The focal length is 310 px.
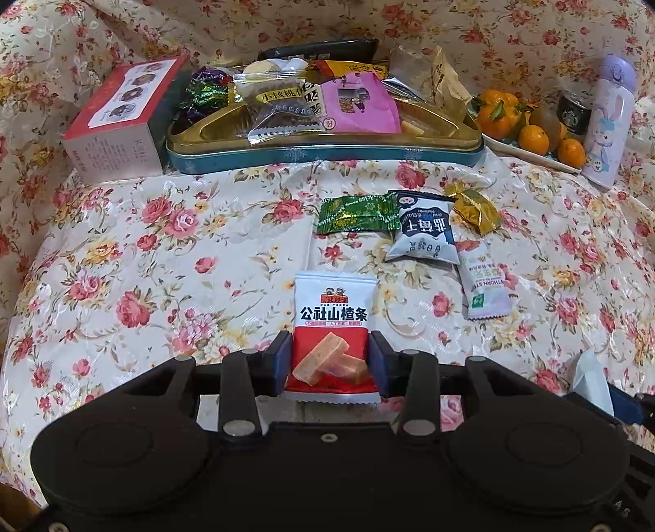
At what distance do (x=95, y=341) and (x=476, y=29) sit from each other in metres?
0.484

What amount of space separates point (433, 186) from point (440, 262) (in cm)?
7.7

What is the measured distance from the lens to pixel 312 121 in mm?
222

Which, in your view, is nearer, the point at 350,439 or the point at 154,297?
the point at 350,439

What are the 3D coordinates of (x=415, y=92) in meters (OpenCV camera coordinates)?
(0.081, -0.168, 0.252)

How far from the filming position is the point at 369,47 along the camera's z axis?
0.286 metres

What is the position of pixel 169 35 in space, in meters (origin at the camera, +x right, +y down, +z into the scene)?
(-0.191, -0.274, 0.244)

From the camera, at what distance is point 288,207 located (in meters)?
0.219

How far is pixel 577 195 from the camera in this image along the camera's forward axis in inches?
10.04

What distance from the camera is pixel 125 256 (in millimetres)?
184

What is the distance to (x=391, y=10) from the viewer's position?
25.3 centimetres

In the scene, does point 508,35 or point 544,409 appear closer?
point 544,409

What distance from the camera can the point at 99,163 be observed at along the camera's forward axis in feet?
0.670

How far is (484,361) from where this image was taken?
0.089 meters

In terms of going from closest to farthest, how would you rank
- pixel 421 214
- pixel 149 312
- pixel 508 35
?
pixel 149 312 < pixel 421 214 < pixel 508 35

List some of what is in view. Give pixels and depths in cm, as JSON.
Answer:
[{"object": "red-and-white hawthorn snack packet", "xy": [333, 314], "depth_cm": 15.0}, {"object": "red box", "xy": [119, 122], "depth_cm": 18.6}, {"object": "white stick", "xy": [487, 287], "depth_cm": 17.8}, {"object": "teal-and-gold tin tray", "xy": [327, 155], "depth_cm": 23.1}]

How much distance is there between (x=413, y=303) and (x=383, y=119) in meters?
0.157
